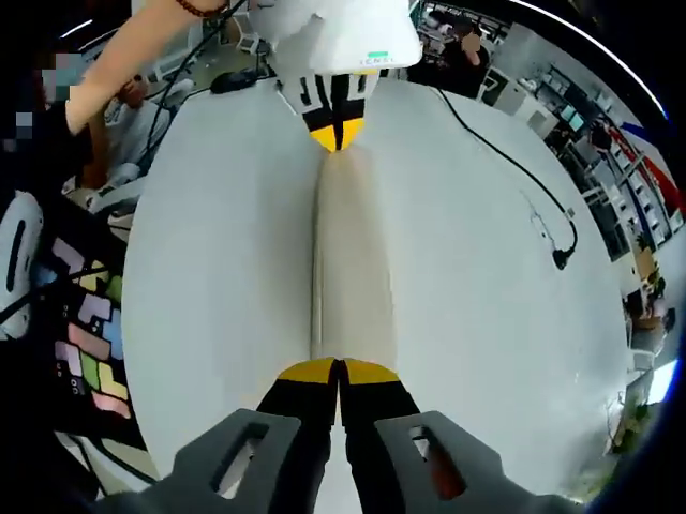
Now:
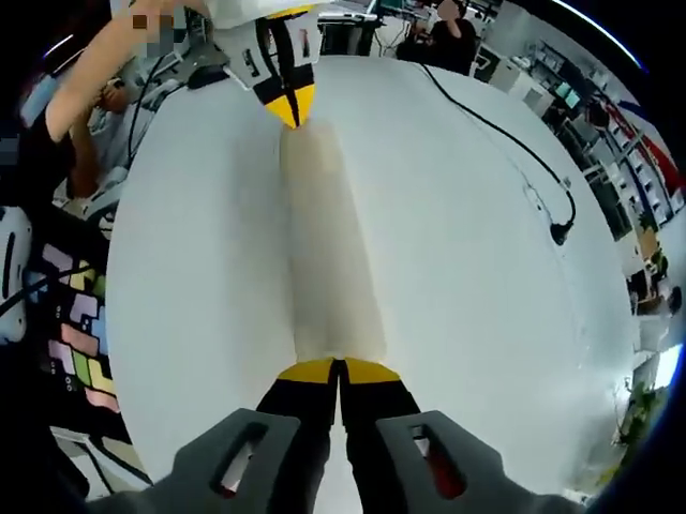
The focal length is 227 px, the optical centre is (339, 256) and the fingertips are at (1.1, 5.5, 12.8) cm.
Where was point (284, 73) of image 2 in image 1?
[335, 104]
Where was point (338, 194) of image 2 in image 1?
[372, 219]
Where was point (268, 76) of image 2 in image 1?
[319, 106]
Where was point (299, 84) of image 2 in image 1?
[349, 116]
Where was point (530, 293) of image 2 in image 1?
[531, 313]
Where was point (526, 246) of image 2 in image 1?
[529, 269]
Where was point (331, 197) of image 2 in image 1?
[366, 222]
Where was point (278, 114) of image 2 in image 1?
[318, 139]
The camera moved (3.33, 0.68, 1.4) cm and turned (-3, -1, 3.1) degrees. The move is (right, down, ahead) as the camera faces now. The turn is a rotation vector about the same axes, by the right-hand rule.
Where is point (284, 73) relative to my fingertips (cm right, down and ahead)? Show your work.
Same point in image 1: (335, 104)
Lens distortion: too large to triangulate
Depth ≈ 14.2 cm
Right of the camera ≈ -4.7 cm
Down from the camera ≈ -15.6 cm
Offset = (right, down, depth) - fingertips = (-4.7, -15.6, 14.2) - (1.1, 5.5, 12.8) = (-5.8, -21.1, 1.4) cm
If I closed now, would that point be between the fingertips? no
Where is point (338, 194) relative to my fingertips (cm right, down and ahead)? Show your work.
Same point in image 1: (372, 219)
Lens distortion: small
Corrected for the turn = (372, 219) rotated by (3, 1, -3.1) degrees = (374, 205)
Parallax in x = 374 - 338 = 36 px
Pixels from centre = 374 - 339 = 35 px
Depth = (focal length × move right - pixels from centre × move ahead) / parallax = (227 × 3.33 - 35 × 1.4) / 36 = (755.91 - 49) / 36 = 706.91 / 36 = 19.6 cm
Right of the camera = (x - centre x) × depth / focal length = (338 - 339) × 19.6 / 227 = -0.1 cm
Down from the camera = (y - centre y) × depth / focal length = (194 - 256) × 19.6 / 227 = -5.4 cm
Offset = (right, down, depth) - fingertips = (-0.1, -5.4, 19.6) - (1.1, 5.5, 12.8) = (-1.2, -10.9, 6.8) cm
If I closed now, would that point be between the fingertips? no
